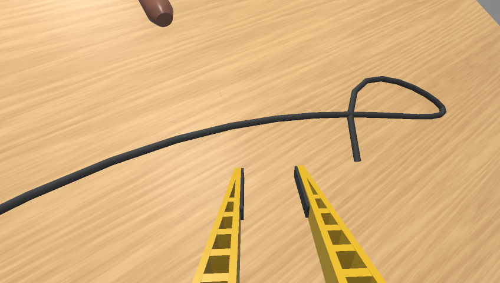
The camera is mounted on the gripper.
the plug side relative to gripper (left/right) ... left
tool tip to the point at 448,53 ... 10.4 inches
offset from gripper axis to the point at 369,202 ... right 3.2 inches, down 1.6 inches
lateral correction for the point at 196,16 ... left
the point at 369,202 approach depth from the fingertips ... 0.6 inches
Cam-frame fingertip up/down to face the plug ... up
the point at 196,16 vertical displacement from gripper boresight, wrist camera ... up 3.2 inches
